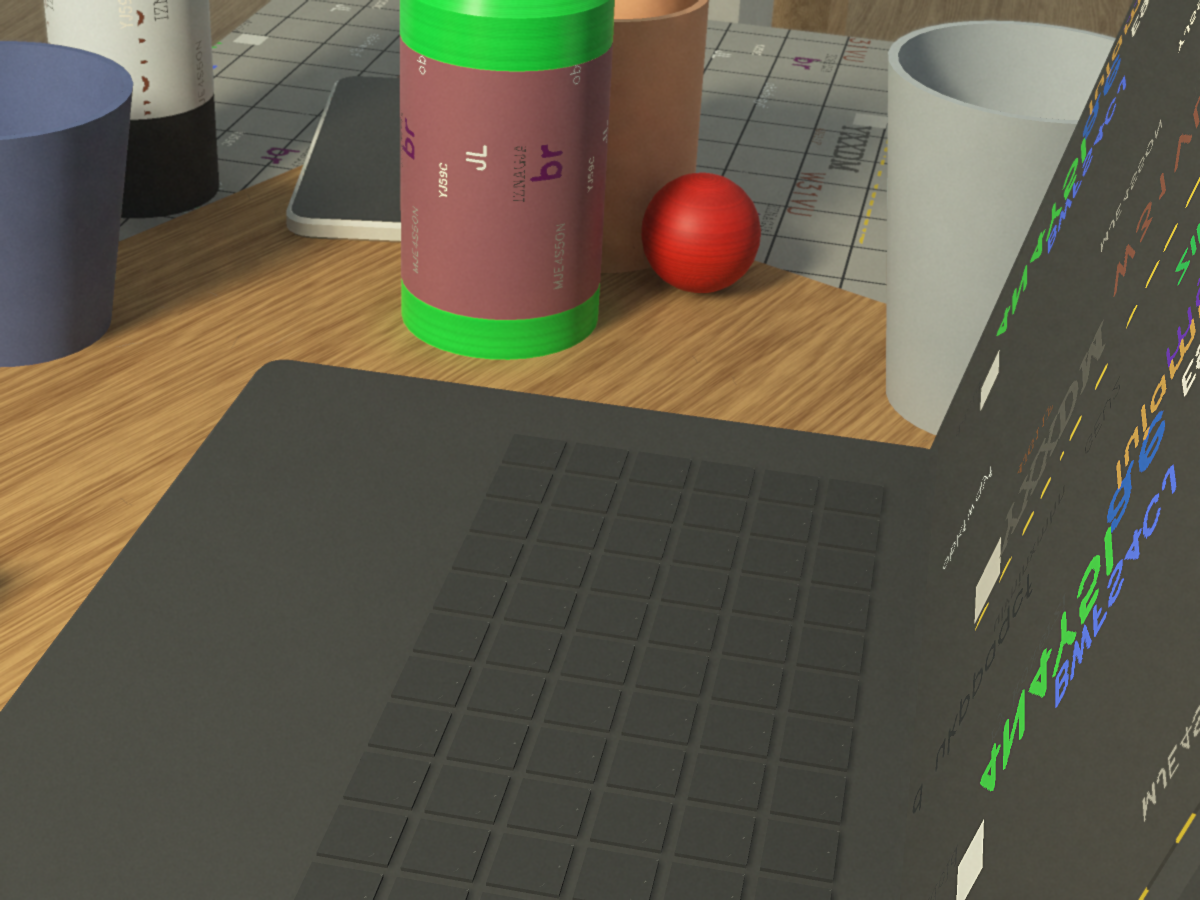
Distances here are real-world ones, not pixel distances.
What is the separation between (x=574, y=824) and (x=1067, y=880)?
0.520ft

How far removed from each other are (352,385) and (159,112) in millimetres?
178

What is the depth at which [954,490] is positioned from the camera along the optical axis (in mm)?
509

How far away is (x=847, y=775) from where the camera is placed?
44.7 centimetres

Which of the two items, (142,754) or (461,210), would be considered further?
(461,210)

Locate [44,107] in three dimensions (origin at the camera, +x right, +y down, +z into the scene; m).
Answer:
(-0.189, -0.116, 0.647)

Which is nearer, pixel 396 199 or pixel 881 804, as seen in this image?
pixel 881 804

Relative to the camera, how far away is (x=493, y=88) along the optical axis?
592 mm

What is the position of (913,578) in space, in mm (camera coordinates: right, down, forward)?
(85, 35, 519)

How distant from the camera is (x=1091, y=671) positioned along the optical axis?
0.32m

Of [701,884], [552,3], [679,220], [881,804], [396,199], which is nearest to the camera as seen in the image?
[701,884]

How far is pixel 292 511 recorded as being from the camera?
53.2 centimetres

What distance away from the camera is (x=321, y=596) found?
1.634 ft

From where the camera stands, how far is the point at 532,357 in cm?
64.3

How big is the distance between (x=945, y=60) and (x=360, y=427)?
0.723ft

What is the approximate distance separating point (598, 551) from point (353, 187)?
0.883 feet

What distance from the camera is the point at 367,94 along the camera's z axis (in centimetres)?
82.6
